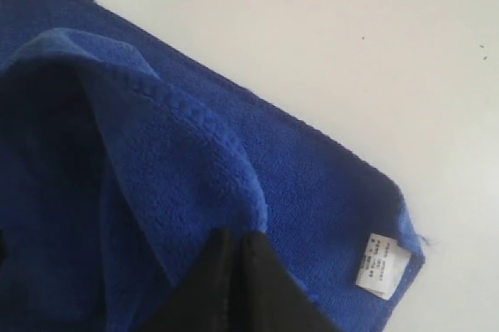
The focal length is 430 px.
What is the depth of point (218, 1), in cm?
24.7
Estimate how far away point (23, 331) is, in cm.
18.2
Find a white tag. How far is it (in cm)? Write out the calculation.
Pixel: (384, 260)
Edges: (370, 291), (394, 239)
Size in pixels = √((394 − 370)² + (291 − 239)²) = 57 px
Actual size ≈ 2.7 cm
Distance = focal length × actual size / size in pixels = 430 × 2.7 / 57 = 20.4 cm
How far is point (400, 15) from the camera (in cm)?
24.3
